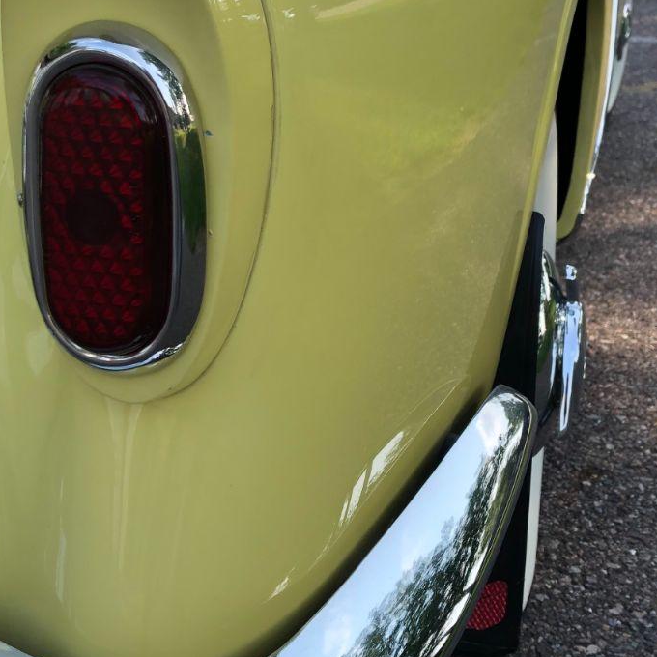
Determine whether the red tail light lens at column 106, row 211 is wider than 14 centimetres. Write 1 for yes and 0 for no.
0
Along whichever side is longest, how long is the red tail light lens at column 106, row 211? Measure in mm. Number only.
157
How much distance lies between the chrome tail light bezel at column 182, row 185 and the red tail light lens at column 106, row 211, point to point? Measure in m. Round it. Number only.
0.05
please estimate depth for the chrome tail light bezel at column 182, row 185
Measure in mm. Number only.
986
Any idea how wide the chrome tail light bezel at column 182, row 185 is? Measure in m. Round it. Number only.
0.10
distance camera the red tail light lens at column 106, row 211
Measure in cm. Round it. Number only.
100
